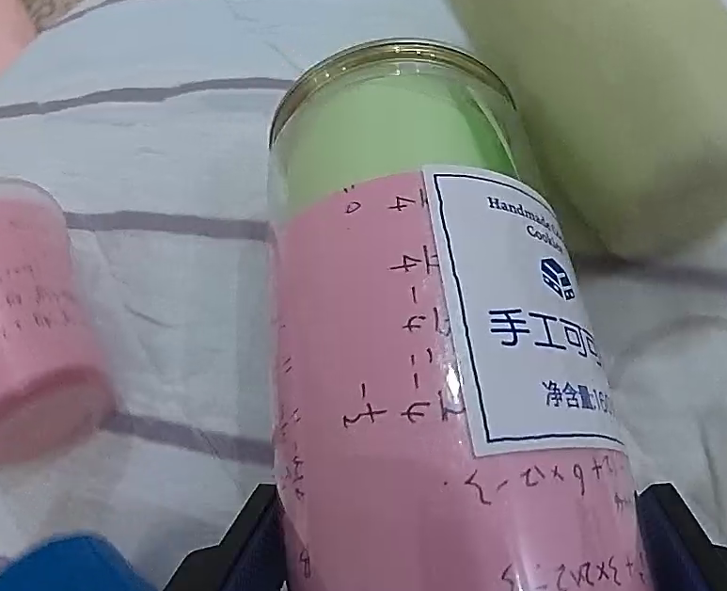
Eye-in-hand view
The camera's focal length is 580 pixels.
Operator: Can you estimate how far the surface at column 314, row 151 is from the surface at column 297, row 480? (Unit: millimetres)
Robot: 65 millimetres
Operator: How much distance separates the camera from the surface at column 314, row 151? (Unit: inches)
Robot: 4.6 inches
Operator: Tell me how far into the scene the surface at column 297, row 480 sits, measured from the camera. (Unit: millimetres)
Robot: 94 millimetres
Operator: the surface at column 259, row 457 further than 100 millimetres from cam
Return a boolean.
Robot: True
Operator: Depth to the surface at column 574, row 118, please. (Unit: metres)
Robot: 0.131 metres
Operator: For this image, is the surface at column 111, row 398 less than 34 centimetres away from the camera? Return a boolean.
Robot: True
